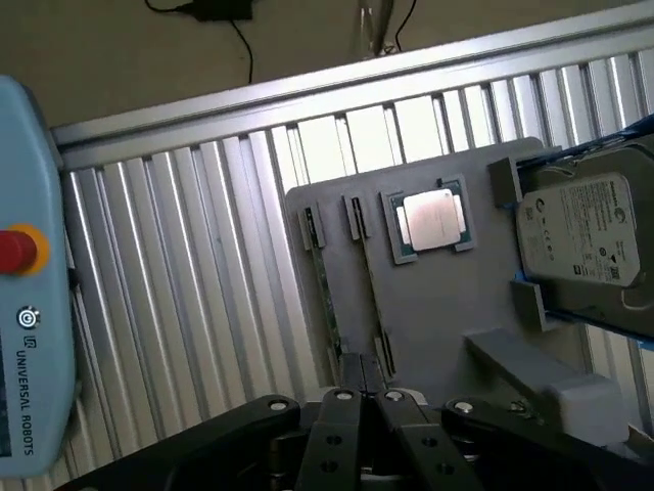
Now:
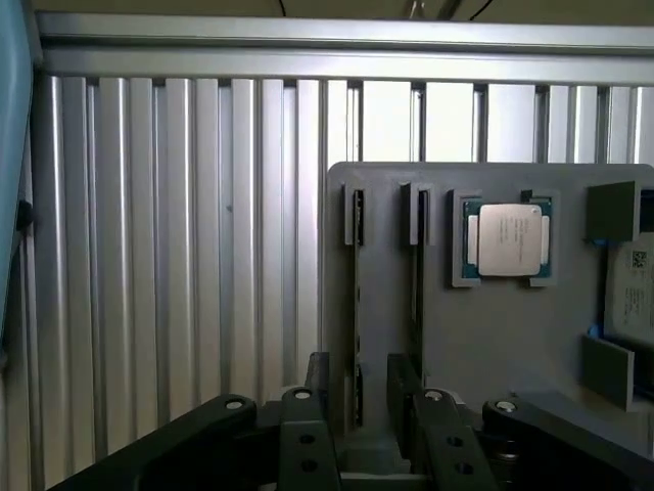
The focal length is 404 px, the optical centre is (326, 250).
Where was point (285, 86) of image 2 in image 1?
[240, 139]
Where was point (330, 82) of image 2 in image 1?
[273, 129]
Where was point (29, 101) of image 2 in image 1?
[60, 198]
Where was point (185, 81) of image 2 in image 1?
[166, 153]
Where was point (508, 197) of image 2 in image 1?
[424, 187]
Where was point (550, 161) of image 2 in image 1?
[456, 150]
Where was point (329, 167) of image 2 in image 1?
[286, 193]
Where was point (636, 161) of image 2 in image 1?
[524, 135]
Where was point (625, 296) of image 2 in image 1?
[528, 243]
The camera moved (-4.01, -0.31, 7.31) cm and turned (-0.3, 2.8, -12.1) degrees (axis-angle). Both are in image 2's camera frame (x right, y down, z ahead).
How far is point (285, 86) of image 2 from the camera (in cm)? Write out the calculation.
In image 1: (240, 139)
Lens distortion: small
Corrected for the turn = (240, 139) rotated by (0.3, -2.8, 12.1) degrees = (245, 118)
Disparity in x = 245 - 285 = -40 px
Pixels from centre = 245 - 326 = -81 px
Depth = (focal length · move right - pixels from centre · move ahead) / disparity = (404 · (-4.01) - (-81) · 7.31) / (-40) = (-1620.04 - (-592.11)) / (-40) = -1027.93 / (-40) = 25.7 cm
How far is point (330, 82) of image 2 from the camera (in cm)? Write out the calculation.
In image 1: (273, 129)
Lens distortion: small
Corrected for the turn = (273, 129) rotated by (0.3, -2.8, 12.1) degrees = (280, 115)
Disparity in x = 280 - 330 = -50 px
Pixels from centre = 280 - 326 = -46 px
Depth = (focal length · move right - pixels from centre · move ahead) / disparity = (404 · (-4.01) - (-46) · 7.31) / (-50) = (-1620.04 - (-336.26)) / (-50) = -1283.78 / (-50) = 25.7 cm
